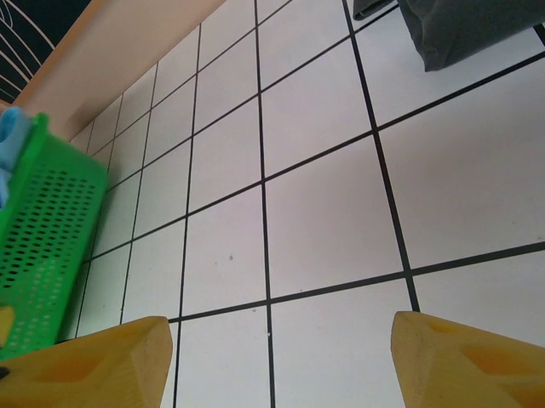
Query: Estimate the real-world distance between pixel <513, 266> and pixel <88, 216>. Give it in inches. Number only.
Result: 17.5
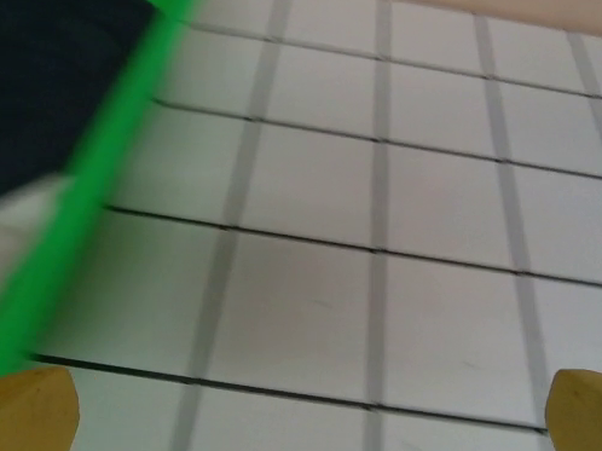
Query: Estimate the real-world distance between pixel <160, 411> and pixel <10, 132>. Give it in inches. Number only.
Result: 6.4
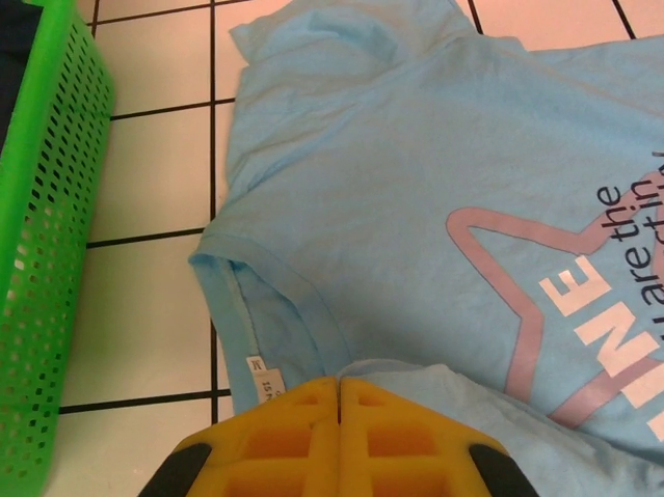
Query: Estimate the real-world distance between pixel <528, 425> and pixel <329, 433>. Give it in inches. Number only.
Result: 6.5
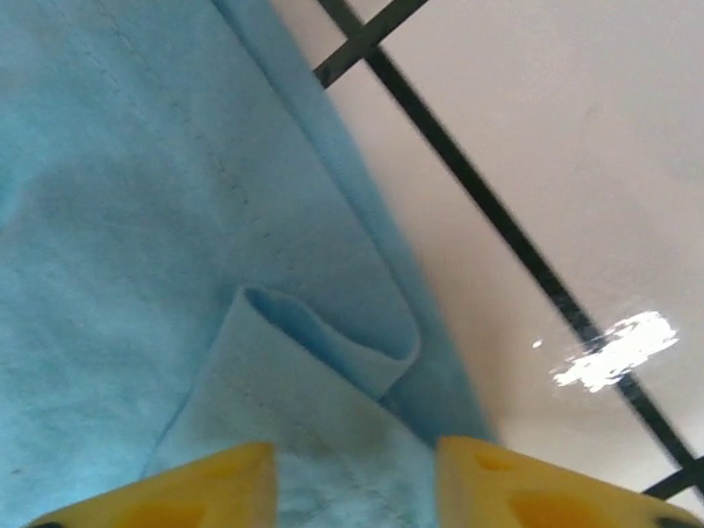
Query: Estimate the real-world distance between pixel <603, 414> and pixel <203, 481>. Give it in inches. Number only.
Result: 2.9
